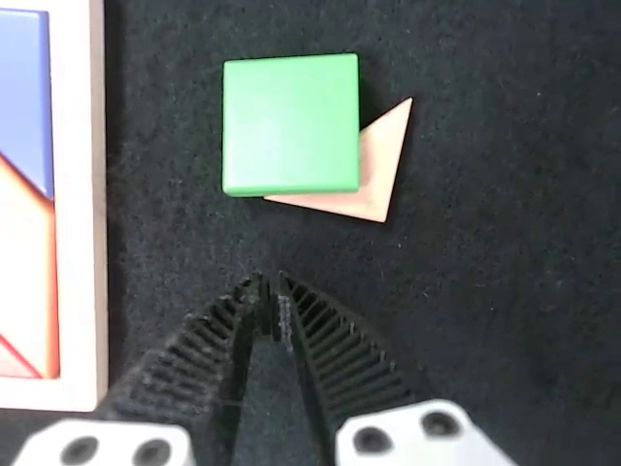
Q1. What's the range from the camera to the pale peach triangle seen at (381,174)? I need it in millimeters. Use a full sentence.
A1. From the viewpoint of this photo, the pale peach triangle seen at (381,174) is 121 millimeters away.

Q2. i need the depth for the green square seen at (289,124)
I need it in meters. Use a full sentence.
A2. Looking through the camera, the green square seen at (289,124) is about 0.112 meters away.

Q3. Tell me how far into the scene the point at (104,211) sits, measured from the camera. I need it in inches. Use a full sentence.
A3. Relative to the camera, the point at (104,211) sits at a depth of 5.0 inches.

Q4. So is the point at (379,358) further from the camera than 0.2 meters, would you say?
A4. no

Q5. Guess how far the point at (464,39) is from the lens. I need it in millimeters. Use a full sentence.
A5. From the viewpoint of this photo, the point at (464,39) is 124 millimeters away.

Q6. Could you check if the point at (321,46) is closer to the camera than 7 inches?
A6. yes

